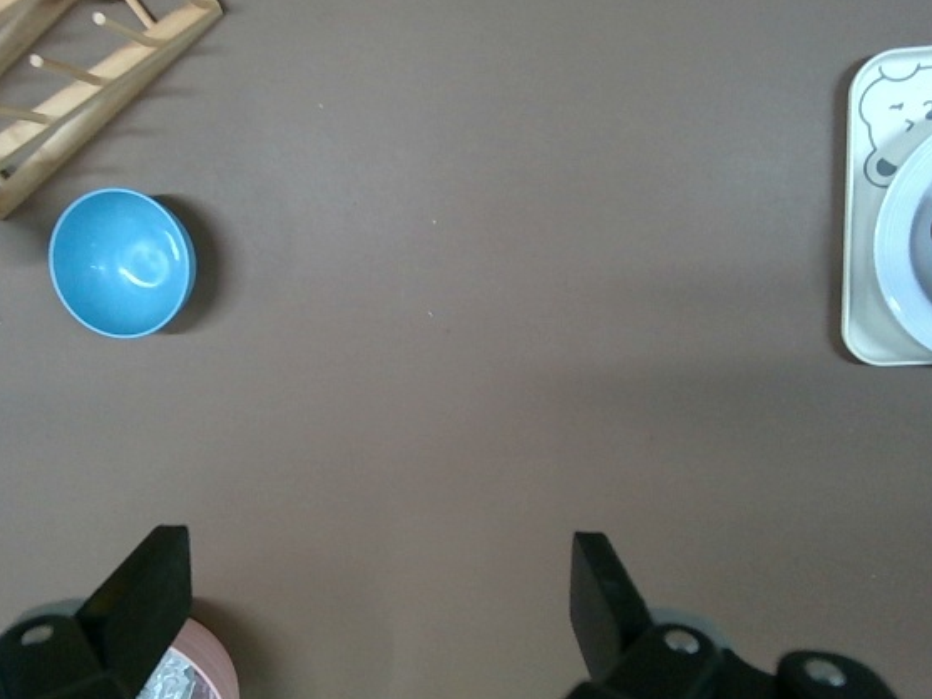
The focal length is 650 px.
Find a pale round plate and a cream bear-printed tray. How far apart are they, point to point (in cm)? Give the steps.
Pale round plate: at (914, 273), depth ≈ 55.9 cm
Cream bear-printed tray: at (904, 89), depth ≈ 54.1 cm
Difference across the image ≈ 15.5 cm
Depth difference = 55.9 - 54.1 = 1.8 cm
Straight-line distance = √(difference across the image² + depth difference²) = √(15.5² + 1.8²) = 15.6 cm
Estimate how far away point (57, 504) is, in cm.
67.9
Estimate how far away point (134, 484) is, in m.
0.666
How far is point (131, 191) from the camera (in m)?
0.574
